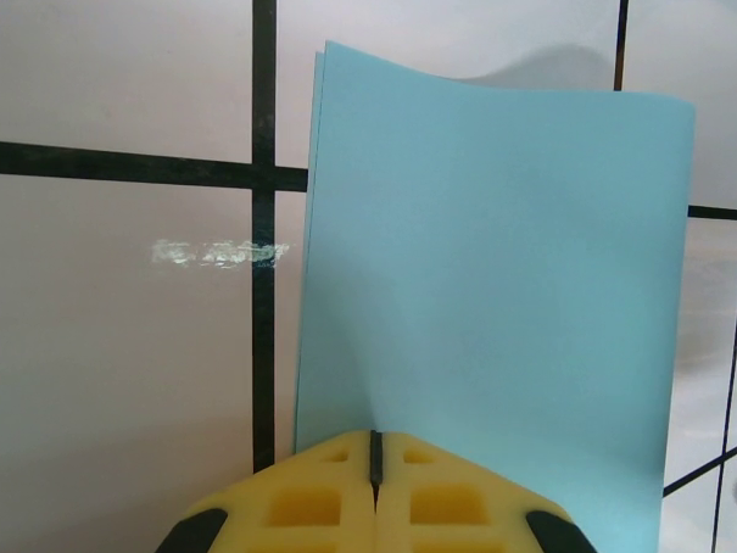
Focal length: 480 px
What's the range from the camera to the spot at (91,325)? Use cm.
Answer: Roughly 7 cm
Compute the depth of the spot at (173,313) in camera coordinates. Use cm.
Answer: Roughly 7 cm
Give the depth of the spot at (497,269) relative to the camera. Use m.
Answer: Roughly 0.11 m
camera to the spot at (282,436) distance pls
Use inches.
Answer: Roughly 3 in
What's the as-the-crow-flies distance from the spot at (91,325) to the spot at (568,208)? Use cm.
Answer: Roughly 10 cm
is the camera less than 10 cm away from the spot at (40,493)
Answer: Yes
